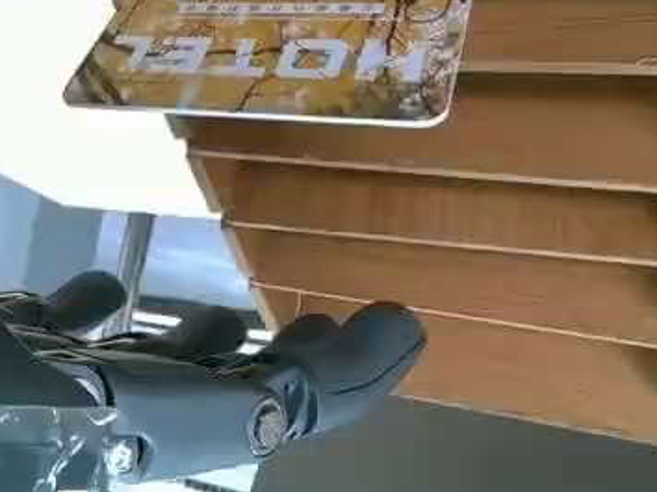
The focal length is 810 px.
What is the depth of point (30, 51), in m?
0.416
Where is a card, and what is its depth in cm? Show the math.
Location: (281, 38)
Edge pixels: (109, 25), (463, 39)
Span in the image = √((463 − 109)² + (39 − 25)²) = 354 px
Physical span ≈ 5.3 cm
Distance = focal length × physical span / span in the image = 810 × 5.3 / 354 = 12.1 cm
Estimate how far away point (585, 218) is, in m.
0.163
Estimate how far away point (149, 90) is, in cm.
11.1
